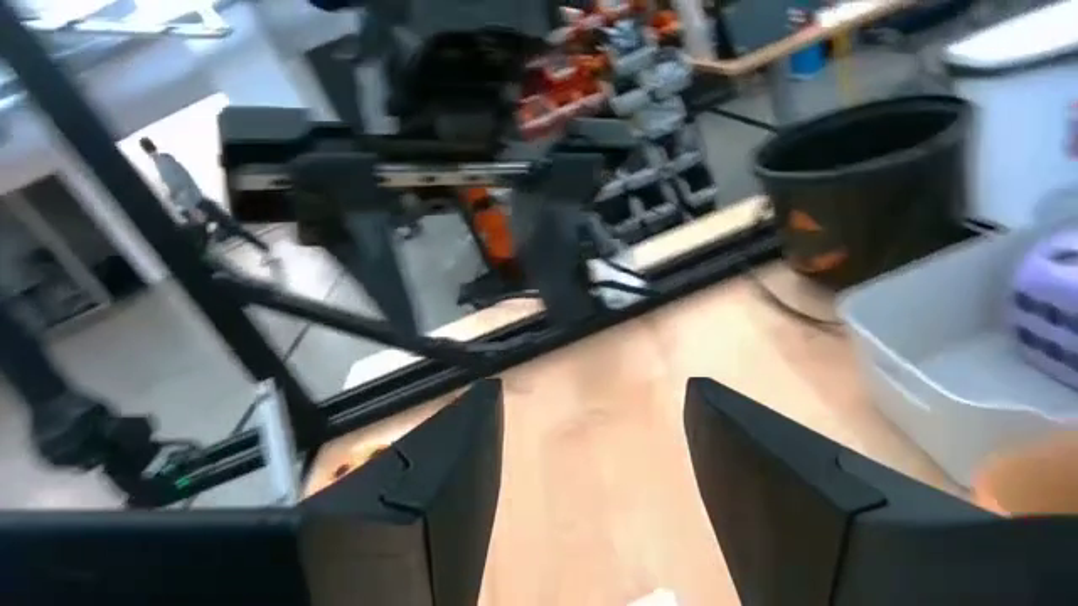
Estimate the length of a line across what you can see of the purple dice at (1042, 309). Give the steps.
Physical size ≈ 8.4 cm
Endpoints: (1042, 241), (1042, 369)
Apparent size = 369 − 241 = 128 px
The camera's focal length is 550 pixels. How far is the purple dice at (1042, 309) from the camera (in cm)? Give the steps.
Distance = focal length × physical size ÷ apparent size = 550 × 8.4 ÷ 128 = 36.1 cm
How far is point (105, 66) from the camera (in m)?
4.404
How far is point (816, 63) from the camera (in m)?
3.241
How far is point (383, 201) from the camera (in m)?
0.207
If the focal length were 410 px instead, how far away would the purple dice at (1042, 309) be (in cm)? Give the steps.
Distance = focal length × physical size ÷ apparent size = 410 × 8.4 ÷ 128 = 26.9 cm
